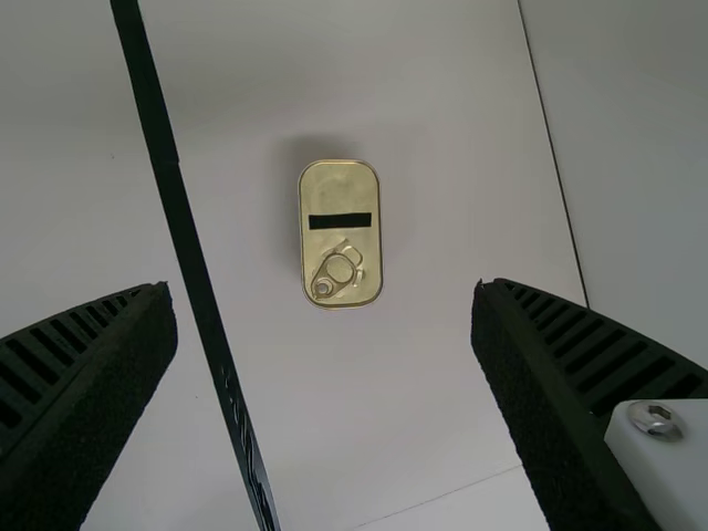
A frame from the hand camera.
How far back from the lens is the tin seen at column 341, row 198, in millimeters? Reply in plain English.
From where the picture was taken, the tin seen at column 341, row 198 is about 298 mm away.
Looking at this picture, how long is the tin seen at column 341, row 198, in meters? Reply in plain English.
Physically, the tin seen at column 341, row 198 is about 0.10 m in length.
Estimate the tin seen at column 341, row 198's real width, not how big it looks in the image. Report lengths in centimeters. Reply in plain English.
From the image, the width of the tin seen at column 341, row 198 is estimated at 6 cm.
